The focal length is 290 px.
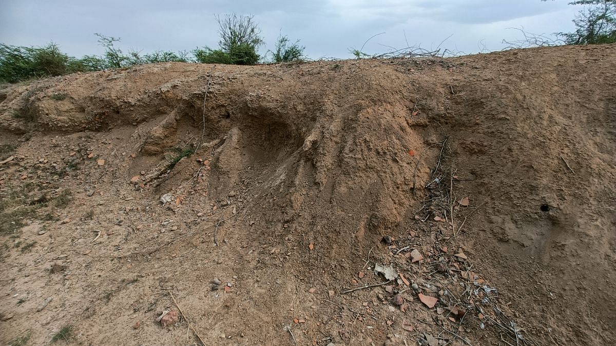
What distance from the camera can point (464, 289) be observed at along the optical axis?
2.21m

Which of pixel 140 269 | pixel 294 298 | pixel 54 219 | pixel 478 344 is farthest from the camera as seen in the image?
pixel 54 219

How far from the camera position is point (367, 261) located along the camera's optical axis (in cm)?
250

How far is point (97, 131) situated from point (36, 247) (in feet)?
8.53

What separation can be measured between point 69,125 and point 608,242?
741cm

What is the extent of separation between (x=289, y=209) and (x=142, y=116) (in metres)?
3.59

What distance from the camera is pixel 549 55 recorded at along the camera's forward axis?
3.26m

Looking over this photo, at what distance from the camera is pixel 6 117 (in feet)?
18.2

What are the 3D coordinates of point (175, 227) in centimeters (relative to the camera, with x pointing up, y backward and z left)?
(-66, -343, 158)

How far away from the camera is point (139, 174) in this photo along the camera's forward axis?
14.6ft

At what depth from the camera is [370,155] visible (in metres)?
2.92

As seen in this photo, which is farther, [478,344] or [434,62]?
[434,62]

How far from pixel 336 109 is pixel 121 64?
6186mm

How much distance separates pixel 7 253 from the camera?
10.8 ft

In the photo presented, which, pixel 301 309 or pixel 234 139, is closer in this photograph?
pixel 301 309

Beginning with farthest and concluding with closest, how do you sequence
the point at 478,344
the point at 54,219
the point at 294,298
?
the point at 54,219, the point at 294,298, the point at 478,344

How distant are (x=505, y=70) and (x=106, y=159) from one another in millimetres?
5852

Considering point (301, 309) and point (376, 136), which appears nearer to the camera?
point (301, 309)

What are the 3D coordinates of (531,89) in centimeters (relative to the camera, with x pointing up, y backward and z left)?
(85, -292, -227)

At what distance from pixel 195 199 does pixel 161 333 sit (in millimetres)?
1880

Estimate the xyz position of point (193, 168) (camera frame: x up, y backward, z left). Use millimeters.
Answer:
(67, -4152, 1662)

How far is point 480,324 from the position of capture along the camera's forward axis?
6.67ft

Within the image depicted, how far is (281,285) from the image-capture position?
2.47m
